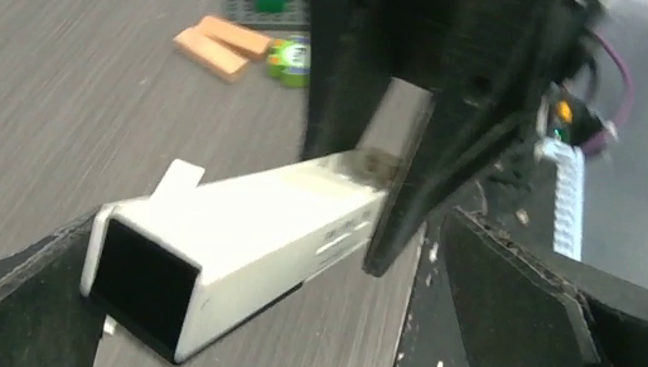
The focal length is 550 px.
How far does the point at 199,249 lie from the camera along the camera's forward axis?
0.345ft

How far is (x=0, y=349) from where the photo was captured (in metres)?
0.083

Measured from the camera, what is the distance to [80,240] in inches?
4.54

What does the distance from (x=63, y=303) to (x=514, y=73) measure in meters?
0.129

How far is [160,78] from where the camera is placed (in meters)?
0.514

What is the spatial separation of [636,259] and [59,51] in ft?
1.837

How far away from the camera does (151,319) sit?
10.2cm

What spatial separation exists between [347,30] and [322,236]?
7.1 centimetres

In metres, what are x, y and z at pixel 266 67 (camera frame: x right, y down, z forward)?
(-0.058, -0.117, 0.540)

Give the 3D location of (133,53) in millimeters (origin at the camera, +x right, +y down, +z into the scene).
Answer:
(-190, -129, 527)

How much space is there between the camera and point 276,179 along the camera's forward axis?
0.152m

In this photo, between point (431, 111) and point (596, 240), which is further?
point (596, 240)

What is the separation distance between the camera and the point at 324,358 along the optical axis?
1.290 feet

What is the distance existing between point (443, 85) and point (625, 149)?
0.455 metres

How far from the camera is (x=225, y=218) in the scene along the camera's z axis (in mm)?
119

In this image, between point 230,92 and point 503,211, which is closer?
point 503,211

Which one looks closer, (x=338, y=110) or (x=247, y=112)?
(x=338, y=110)

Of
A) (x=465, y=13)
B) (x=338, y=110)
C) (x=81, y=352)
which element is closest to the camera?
(x=81, y=352)

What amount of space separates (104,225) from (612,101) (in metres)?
0.588

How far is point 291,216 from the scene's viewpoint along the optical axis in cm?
13.6

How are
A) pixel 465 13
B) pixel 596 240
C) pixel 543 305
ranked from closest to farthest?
1. pixel 543 305
2. pixel 465 13
3. pixel 596 240

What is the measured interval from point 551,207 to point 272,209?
41.2cm

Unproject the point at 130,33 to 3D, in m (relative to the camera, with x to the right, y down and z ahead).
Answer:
(-0.199, -0.154, 0.543)
